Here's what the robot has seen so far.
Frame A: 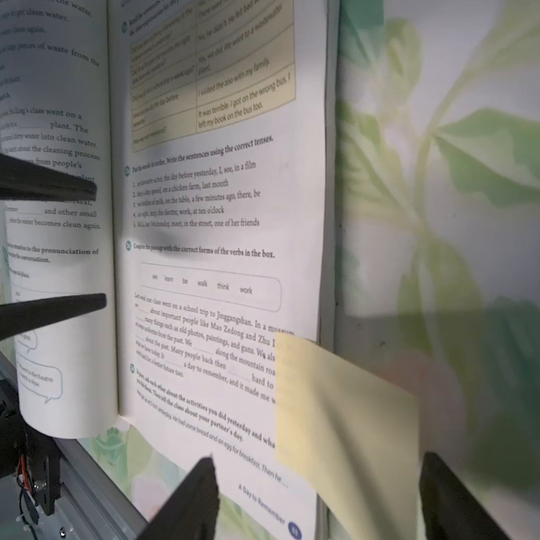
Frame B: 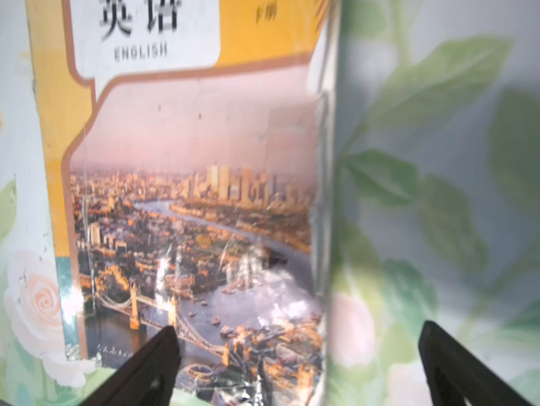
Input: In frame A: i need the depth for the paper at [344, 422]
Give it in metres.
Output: The paper at [344, 422] sits 0.122 meters from the camera.
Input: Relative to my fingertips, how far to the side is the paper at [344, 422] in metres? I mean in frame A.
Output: To be in line with the paper at [344, 422], the fingertips should slide 0.013 meters to the right.
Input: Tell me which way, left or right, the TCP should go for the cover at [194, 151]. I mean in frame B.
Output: The side of the gripper that the cover at [194, 151] is on is the left.
